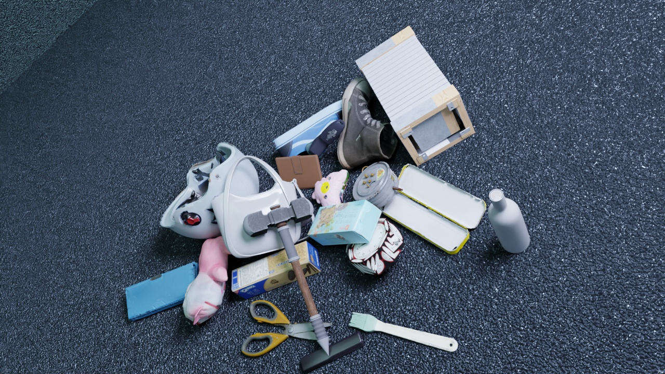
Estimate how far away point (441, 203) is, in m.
0.967
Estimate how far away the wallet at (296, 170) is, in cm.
117.3
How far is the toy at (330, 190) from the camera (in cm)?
111.4
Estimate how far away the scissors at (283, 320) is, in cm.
102.9
